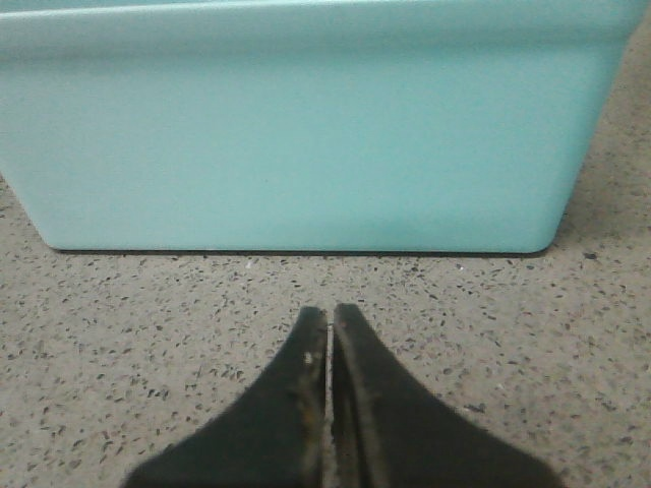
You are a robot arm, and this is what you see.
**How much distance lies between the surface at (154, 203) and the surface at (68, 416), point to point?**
83 mm

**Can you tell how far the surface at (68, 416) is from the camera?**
164 mm

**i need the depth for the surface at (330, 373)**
143 mm

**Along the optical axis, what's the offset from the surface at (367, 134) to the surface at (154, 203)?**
28 mm

